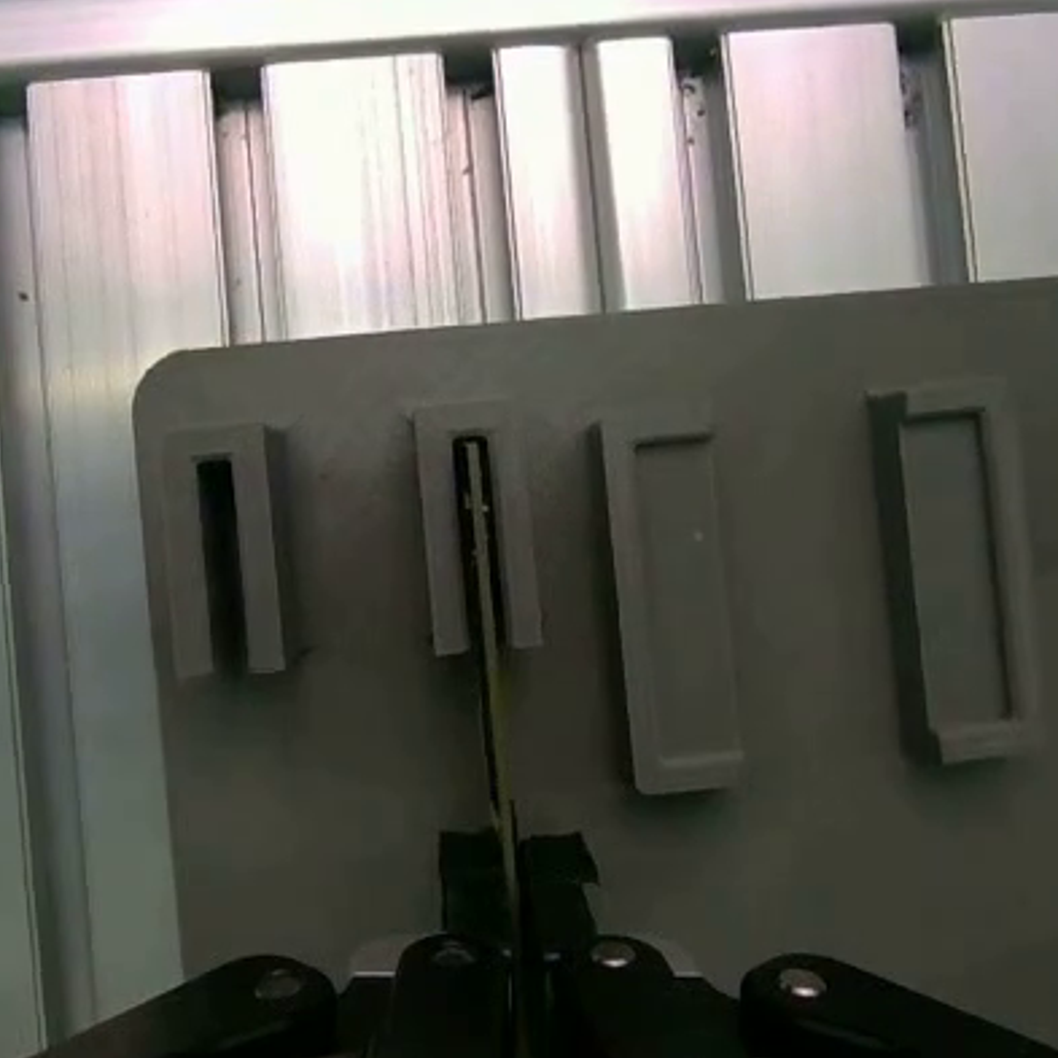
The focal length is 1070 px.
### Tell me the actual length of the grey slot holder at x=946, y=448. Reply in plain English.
Roughly 5.9 centimeters at its longest.

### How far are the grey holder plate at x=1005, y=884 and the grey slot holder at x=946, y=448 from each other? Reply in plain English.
Somewhere around 7.3 centimeters.

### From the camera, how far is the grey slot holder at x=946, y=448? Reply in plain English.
Estimated at 16.9 centimeters.

